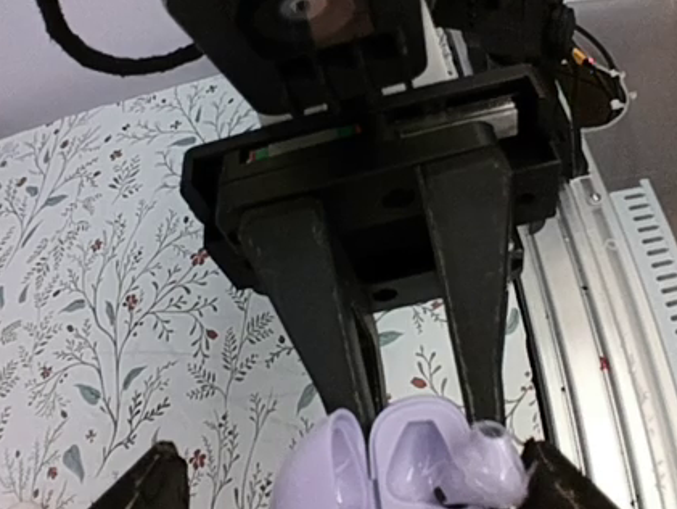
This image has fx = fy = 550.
What's the lateral misalignment of the earbud near (486, 474) relative to the jaws?
Options: left: 0.023m | right: 0.023m
right: 0.023m
